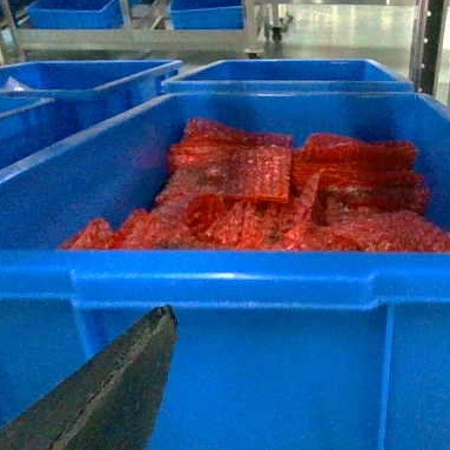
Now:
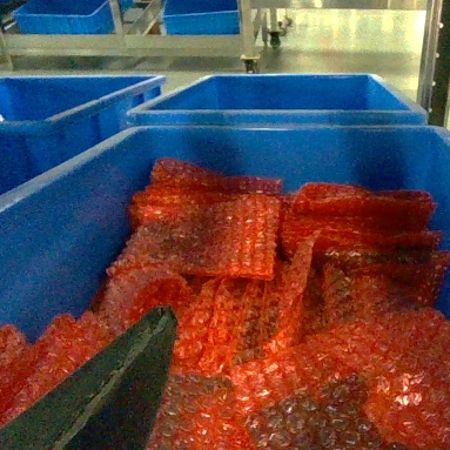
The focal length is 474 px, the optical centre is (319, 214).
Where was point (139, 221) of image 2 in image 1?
[176, 166]
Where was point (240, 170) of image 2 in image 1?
[256, 129]
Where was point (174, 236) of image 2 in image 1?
[207, 174]
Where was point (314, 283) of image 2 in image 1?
[319, 210]
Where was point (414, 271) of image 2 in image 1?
[399, 203]
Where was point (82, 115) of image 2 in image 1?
[119, 88]
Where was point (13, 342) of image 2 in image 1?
[104, 227]
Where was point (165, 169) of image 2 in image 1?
[195, 127]
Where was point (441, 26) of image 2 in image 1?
[428, 14]
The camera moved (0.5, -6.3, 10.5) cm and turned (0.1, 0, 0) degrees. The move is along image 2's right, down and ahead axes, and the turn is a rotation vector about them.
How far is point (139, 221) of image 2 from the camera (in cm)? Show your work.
In image 1: (176, 166)
Lens distortion: small
Without the rotation = (176, 166) rotated by (-0.1, 0, 0) degrees = (176, 167)
Disparity in y = 167 - 221 = -54 px
Pixels from centre = 167 - 214 = -47 px
Depth = (focal length * move down - pixels from centre * move ahead) / disparity = (474 * (-6.3) - (-47) * 10.5) / (-54) = (-2986.2 - (-493.5)) / (-54) = -2492.7 / (-54) = 46.2 cm
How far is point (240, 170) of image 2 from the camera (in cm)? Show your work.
In image 1: (256, 129)
Lens distortion: small
Without the rotation = (256, 129) rotated by (-0.1, 0, 0) degrees = (256, 130)
Disparity in y = 130 - 170 = -40 px
Pixels from centre = 130 - 214 = -84 px
Depth = (focal length * move down - pixels from centre * move ahead) / disparity = (474 * (-6.3) - (-84) * 10.5) / (-40) = (-2986.2 - (-882)) / (-40) = -2104.2 / (-40) = 52.6 cm
